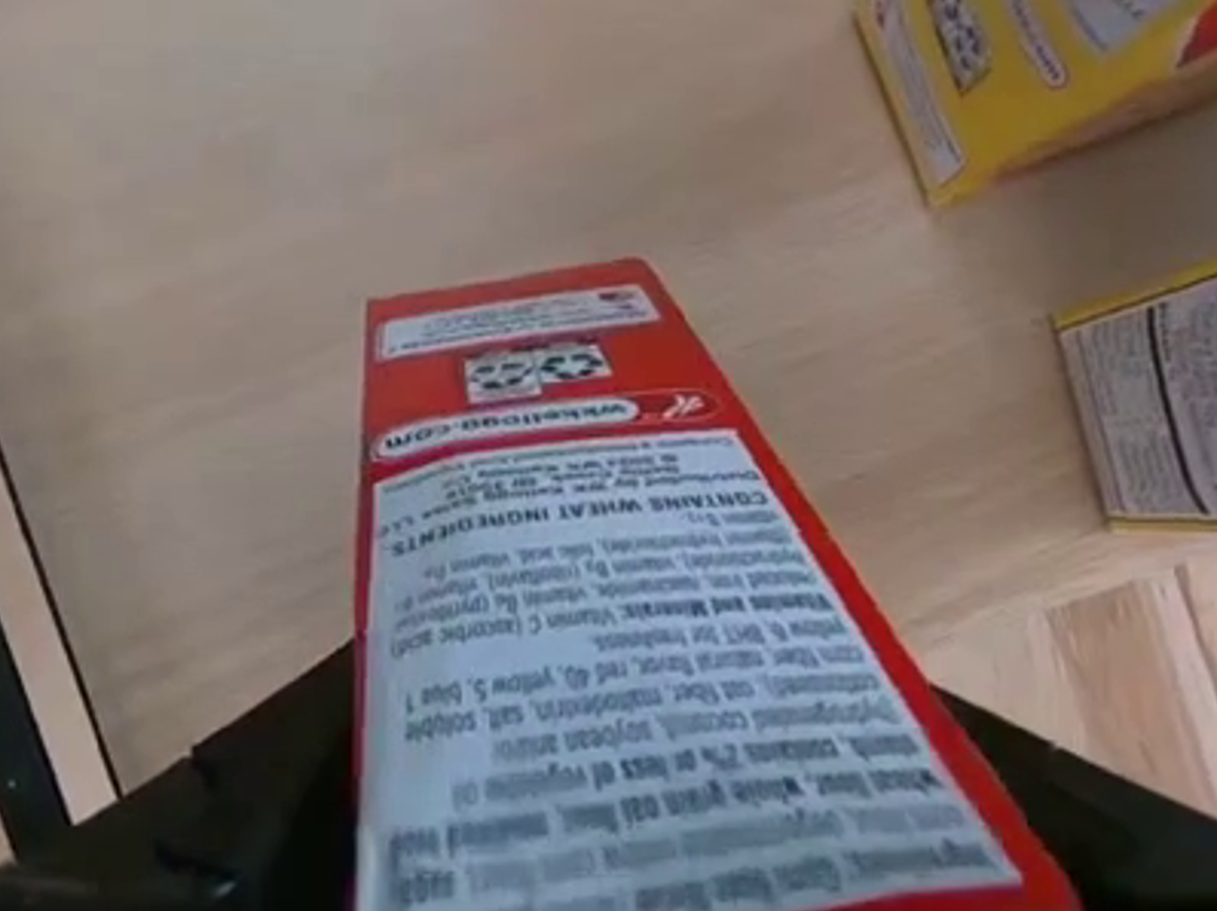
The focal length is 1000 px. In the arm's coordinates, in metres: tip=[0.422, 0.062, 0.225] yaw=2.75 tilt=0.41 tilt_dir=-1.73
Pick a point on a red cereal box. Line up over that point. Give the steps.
Red cereal box: pixel (640, 619)
Where the gripper would land: (604, 664)
Offset right in the picture: about 0.002 m
Offset up in the picture: about 0.007 m
Picture right, in the arm's axes = (cos(yaw), sin(yaw)) = (cos(2.75), sin(2.75)) = (-0.924, 0.382)
Picture up, in the arm's axes = (-sin(yaw), cos(yaw)) = (-0.382, -0.924)
Move = offset right * picture right + offset up * picture up = 0.002 * (-0.924, 0.382) + 0.007 * (-0.382, -0.924) = (-0.005, -0.006) m
Goal = tip + move = (0.422, 0.062) + (-0.005, -0.006) = (0.417, 0.056) m
Length of the move = sqrt((-0.005)^2 + (-0.006)^2) = 0.008 m
Lined up before moving (within 0.02 m)? 0.008 < 0.02, so yes
